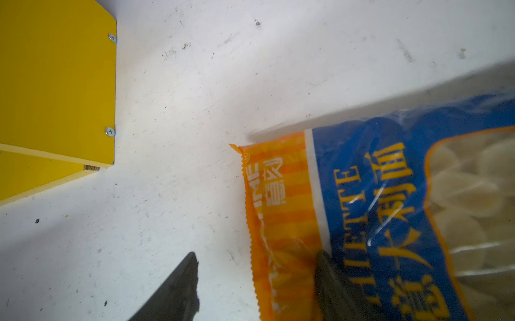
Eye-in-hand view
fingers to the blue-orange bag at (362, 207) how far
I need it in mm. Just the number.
59
